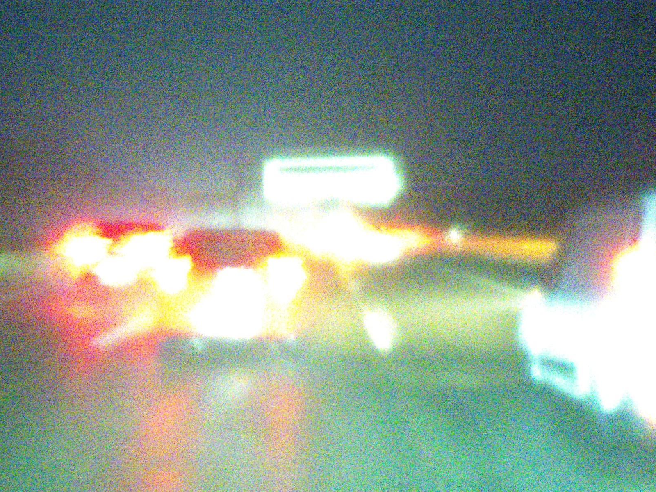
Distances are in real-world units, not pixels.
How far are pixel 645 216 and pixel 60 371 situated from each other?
789 centimetres

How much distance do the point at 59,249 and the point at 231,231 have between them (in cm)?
1335

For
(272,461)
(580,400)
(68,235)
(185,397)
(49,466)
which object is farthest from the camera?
(68,235)

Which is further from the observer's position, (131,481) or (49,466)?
(49,466)

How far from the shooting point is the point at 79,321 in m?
27.2

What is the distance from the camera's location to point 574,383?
1107cm

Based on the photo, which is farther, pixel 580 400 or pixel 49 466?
pixel 580 400

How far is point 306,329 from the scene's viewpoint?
1426 cm

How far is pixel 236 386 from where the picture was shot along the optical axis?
554 inches

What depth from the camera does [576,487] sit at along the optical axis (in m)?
8.56

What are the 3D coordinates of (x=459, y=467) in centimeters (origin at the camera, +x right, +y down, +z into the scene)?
(84, 140, 898)

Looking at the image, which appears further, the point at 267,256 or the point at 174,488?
the point at 267,256

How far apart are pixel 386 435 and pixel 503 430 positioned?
2.93 ft

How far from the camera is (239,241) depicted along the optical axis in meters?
14.5

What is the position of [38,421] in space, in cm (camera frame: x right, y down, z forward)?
(-224, 135, 1087)

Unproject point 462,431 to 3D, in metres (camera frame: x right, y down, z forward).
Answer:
(1.00, 1.37, 10.52)

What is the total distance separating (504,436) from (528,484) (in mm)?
2118

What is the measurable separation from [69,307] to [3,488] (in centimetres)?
1899

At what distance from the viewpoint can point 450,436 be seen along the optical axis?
1047cm

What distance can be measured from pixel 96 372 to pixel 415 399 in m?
3.31

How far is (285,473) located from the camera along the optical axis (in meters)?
8.88

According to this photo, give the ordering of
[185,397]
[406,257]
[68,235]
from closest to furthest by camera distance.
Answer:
[185,397]
[68,235]
[406,257]

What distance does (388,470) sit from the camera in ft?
29.8
